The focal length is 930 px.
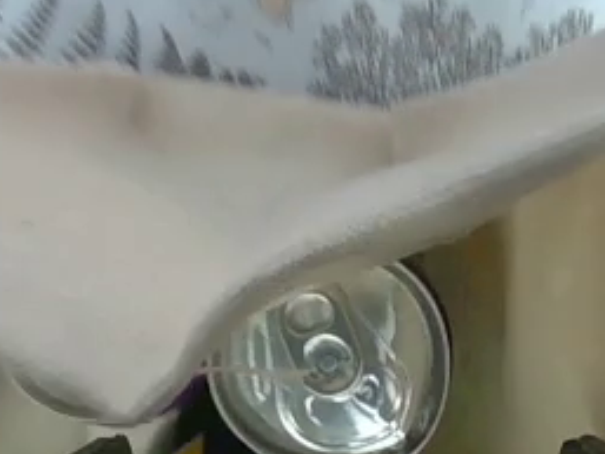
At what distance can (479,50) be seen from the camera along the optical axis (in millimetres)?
339

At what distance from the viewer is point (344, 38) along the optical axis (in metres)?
0.34

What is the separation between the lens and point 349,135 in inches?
12.89

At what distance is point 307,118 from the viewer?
33.7cm

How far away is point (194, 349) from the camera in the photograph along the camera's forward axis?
0.338 ft

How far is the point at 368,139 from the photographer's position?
12.74 inches

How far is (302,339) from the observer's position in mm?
200

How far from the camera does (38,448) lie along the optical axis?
0.24 metres

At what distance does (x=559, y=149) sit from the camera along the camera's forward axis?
0.10m

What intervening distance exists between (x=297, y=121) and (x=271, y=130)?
0.46 inches

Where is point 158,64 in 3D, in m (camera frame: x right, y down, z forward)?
(-0.052, -0.058, 0.347)

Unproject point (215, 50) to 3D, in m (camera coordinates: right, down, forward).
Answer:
(-0.031, -0.063, 0.345)

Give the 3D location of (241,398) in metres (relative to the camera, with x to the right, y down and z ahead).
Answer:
(-0.014, 0.039, 0.205)
